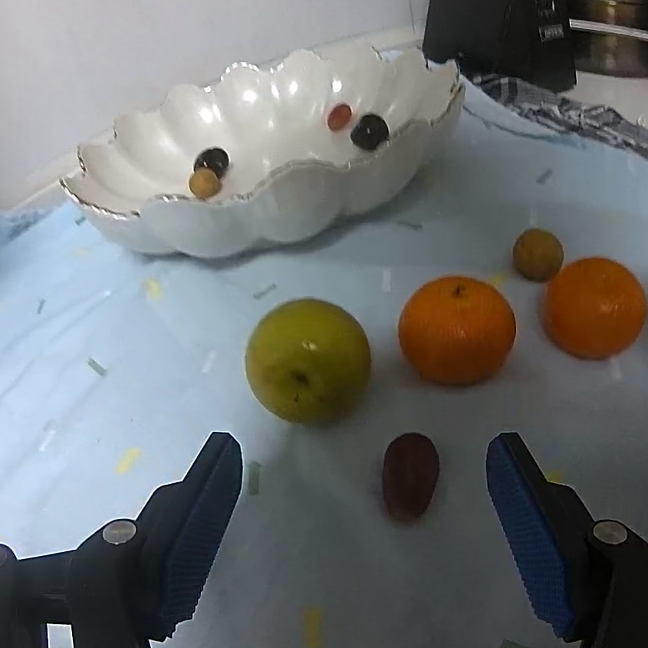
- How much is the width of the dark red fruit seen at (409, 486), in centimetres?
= 1.9
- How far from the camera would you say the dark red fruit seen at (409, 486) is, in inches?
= 5.8
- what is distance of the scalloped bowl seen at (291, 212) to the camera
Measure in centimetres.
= 22.0
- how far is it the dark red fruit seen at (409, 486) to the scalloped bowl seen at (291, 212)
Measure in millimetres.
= 137
